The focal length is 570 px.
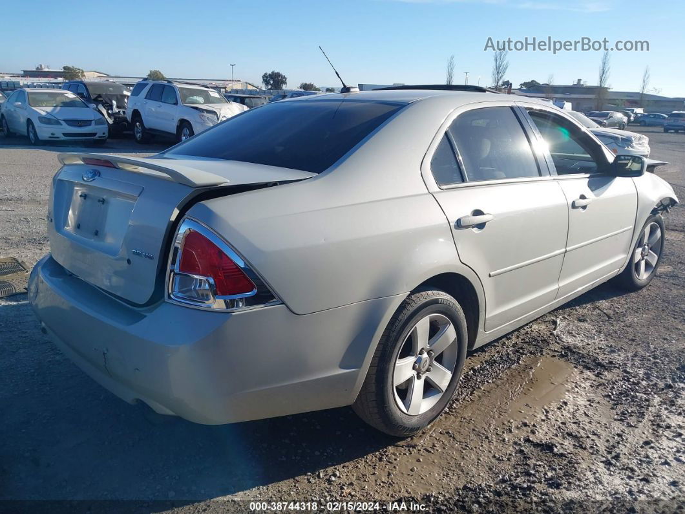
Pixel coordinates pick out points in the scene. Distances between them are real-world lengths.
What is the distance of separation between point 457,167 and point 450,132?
0.64 feet

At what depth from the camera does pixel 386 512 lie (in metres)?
2.41

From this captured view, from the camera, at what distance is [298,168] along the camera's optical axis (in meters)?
2.75

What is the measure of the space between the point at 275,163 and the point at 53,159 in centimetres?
1201

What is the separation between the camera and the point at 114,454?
2.69m

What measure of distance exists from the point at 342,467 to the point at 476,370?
1356 mm

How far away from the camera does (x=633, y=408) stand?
329cm

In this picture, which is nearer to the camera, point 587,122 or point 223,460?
point 223,460

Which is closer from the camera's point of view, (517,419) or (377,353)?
(377,353)

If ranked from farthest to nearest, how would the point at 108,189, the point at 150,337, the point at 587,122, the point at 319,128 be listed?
the point at 587,122, the point at 319,128, the point at 108,189, the point at 150,337

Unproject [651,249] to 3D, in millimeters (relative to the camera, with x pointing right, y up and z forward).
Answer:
(2908, 73, 5387)

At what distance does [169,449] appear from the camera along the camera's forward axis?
2760 millimetres

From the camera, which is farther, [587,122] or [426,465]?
[587,122]

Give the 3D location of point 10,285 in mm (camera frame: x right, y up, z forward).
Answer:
(-2674, -229, 4606)

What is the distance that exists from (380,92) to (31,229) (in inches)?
182

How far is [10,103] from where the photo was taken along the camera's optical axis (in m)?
16.7

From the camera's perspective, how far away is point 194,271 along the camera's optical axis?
2211 millimetres

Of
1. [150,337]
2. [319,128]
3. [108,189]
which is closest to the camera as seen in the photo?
[150,337]

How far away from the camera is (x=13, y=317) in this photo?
4055 mm

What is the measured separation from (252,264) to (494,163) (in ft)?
6.13

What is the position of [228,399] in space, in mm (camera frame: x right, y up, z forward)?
(-445, -555, 2232)

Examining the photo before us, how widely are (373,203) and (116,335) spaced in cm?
124

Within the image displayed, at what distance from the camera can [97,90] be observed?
66.9ft
